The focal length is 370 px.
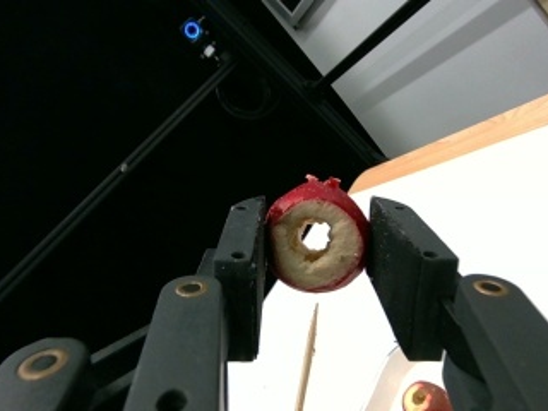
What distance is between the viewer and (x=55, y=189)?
1.11 m

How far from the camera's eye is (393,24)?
1.12 metres

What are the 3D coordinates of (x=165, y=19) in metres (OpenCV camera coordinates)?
(-0.394, -0.677, 1.361)

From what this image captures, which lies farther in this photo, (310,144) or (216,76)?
(310,144)

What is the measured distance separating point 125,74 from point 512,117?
118.6 centimetres

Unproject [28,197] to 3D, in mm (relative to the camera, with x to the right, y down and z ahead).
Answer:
(-701, -22, 1079)

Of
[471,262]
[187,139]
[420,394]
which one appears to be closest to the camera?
[420,394]

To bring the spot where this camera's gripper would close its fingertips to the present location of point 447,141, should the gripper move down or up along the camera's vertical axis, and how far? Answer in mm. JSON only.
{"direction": "up", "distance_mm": 97}

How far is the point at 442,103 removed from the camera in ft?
5.19

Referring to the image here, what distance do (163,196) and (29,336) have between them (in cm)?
53.8

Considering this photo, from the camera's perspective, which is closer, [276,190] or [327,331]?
[327,331]

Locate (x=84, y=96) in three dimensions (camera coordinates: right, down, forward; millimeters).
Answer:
(-597, -344, 1189)

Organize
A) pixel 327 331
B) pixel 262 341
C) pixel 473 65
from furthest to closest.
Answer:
pixel 473 65 > pixel 262 341 > pixel 327 331

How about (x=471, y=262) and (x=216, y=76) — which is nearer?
(x=471, y=262)

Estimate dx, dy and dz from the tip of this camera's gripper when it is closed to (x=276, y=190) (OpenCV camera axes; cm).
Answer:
(-0.1, -6.2, 132.4)

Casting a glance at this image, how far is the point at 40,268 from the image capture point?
1060 millimetres

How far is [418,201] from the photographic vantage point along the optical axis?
434 mm

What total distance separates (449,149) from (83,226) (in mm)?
1034

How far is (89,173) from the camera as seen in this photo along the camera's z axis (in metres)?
1.16

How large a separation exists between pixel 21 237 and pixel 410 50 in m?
1.53

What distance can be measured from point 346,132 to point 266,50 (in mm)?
451

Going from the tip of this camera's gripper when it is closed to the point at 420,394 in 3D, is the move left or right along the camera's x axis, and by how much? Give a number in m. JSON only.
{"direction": "right", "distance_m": 0.079}

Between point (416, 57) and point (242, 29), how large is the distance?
0.72 metres

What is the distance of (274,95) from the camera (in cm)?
149.2

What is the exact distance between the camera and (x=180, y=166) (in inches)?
50.83

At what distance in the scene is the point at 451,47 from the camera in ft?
4.64

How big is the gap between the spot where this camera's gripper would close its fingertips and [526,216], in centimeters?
25.6
